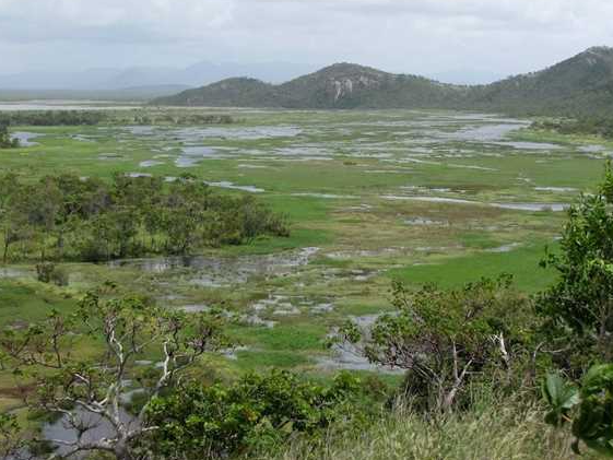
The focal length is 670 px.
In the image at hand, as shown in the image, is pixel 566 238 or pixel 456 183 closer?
pixel 566 238

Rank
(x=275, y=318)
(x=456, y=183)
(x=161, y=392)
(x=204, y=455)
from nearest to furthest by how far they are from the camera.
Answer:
1. (x=204, y=455)
2. (x=161, y=392)
3. (x=275, y=318)
4. (x=456, y=183)

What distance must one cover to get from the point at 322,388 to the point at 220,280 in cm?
2592

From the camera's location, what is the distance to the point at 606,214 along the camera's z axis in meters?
11.4

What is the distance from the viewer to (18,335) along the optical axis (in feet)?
113

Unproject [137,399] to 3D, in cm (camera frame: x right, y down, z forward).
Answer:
(-659, 660, 2691)

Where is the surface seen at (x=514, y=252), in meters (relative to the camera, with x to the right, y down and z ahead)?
(14.52, 1.61, 46.14)

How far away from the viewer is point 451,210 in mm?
62598

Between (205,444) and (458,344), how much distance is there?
7535 mm

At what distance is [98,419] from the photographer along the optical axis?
1003 inches

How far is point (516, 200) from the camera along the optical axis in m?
67.2

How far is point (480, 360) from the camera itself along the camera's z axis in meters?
18.3

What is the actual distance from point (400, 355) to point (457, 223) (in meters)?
39.8

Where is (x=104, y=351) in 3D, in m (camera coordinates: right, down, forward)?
(-9.61, 5.76, 32.82)

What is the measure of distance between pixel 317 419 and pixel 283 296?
22.9m

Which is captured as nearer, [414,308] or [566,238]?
[566,238]

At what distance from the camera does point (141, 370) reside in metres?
29.5

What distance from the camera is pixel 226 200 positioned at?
58.3 meters

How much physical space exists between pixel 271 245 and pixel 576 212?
40.2m

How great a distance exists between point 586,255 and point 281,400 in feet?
29.1

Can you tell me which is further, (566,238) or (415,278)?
(415,278)

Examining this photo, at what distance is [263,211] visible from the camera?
55.8m

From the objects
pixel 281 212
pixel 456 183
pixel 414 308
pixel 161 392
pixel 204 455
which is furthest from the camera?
pixel 456 183
